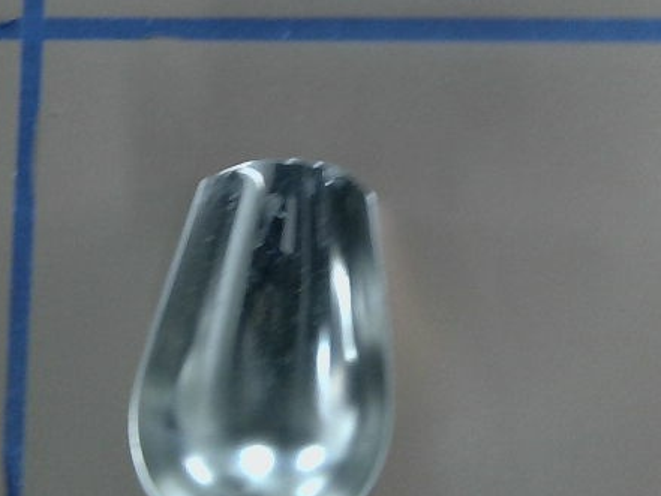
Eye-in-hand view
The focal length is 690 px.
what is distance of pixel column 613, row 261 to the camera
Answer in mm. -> 293 millimeters
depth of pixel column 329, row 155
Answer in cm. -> 29.6 centimeters
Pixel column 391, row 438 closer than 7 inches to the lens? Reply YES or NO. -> NO
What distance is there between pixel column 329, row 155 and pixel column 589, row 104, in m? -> 0.111 meters
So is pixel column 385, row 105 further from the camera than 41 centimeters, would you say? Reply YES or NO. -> NO
